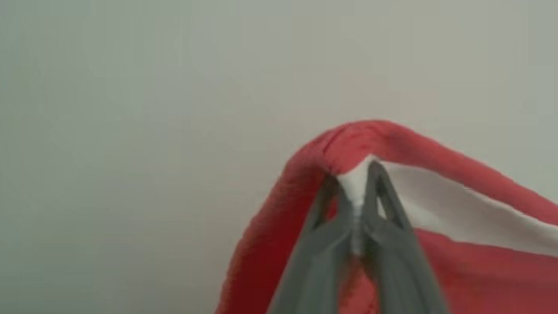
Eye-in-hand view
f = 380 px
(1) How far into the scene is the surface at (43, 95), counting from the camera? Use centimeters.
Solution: 25.2
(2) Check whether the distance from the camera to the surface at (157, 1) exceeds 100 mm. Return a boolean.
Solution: true
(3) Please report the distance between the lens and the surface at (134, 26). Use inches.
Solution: 10.0
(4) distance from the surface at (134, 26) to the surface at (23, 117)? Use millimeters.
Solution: 89
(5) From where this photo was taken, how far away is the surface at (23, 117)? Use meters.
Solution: 0.255
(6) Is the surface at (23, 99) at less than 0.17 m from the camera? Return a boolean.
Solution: false
